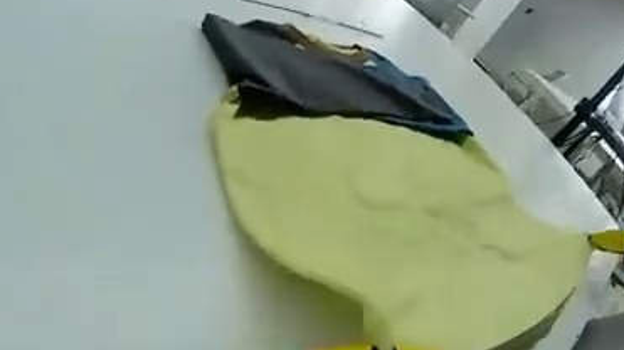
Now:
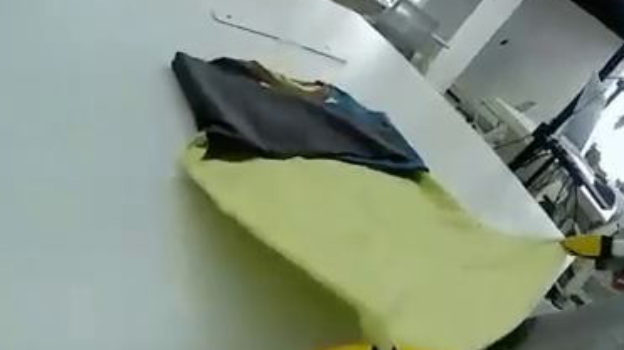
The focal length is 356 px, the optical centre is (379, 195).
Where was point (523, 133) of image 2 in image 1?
[558, 106]
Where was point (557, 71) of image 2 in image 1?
[584, 40]
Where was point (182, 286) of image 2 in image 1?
out of view
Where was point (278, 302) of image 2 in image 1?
hidden
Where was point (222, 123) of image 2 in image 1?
moved
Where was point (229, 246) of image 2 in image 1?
[284, 286]
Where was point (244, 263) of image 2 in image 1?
[305, 307]
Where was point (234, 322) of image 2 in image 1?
out of view
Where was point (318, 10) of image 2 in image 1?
out of view
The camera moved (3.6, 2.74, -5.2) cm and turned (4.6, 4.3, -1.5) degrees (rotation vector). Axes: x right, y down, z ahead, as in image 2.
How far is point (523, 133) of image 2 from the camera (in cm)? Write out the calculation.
Match in image 1: (558, 106)
Lens distortion: too large to triangulate
Estimated depth ≈ 220.1 cm
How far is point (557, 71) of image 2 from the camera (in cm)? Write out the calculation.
Match in image 1: (584, 40)
Lens distortion: too large to triangulate
Estimated depth ≈ 438.5 cm
